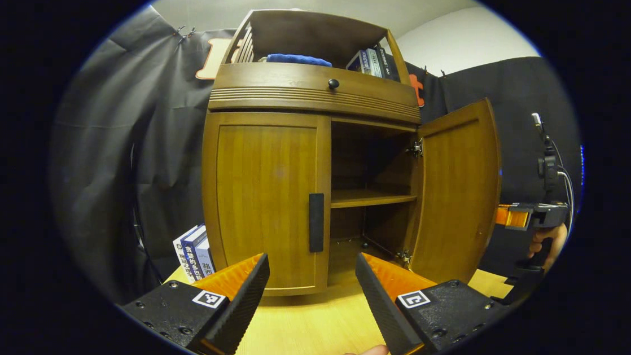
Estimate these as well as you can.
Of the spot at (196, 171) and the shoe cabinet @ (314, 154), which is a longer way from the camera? The spot at (196, 171), by depth.
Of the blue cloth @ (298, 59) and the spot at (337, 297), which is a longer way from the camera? The spot at (337, 297), by depth.
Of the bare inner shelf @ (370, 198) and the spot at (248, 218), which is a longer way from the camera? The bare inner shelf @ (370, 198), by depth.
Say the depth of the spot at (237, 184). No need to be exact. Maybe 0.33 m.
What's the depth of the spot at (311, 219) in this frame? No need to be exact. Its depth is about 0.35 m.
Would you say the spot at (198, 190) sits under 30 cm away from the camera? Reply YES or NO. NO.
